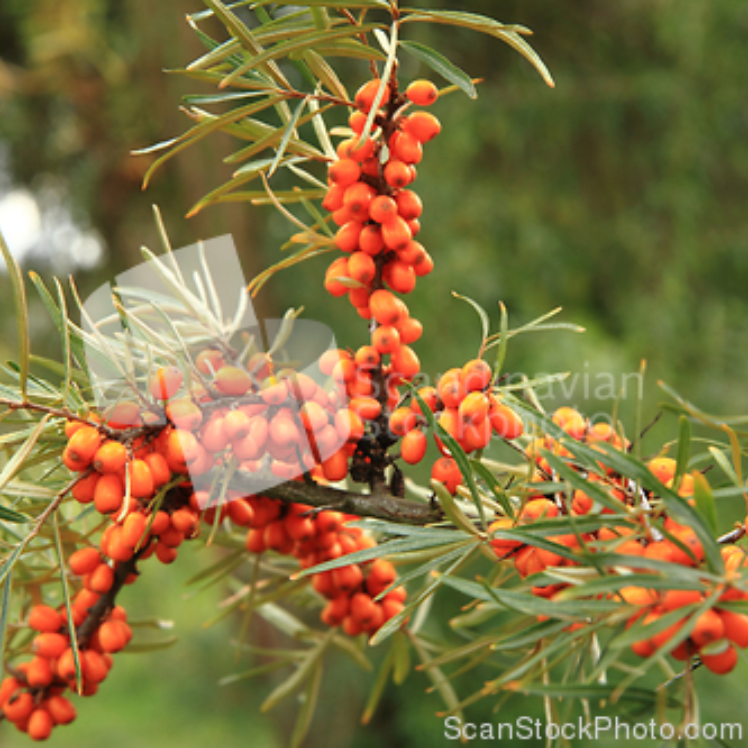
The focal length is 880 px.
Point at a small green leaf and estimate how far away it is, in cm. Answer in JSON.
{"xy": [19, 304], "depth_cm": 20.5}
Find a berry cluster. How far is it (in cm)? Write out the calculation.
Location: (382, 219)
Edges: (385, 81), (387, 378)
Apparent size = sqrt((387 - 385)^2 + (378 - 81)^2) = 297 px
Real size ≈ 8.3 cm
Depth = focal length * real size / apparent size = 880 * 8.3 / 297 = 24.6 cm
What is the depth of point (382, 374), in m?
0.262
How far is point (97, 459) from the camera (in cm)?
22.7
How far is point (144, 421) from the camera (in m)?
0.238
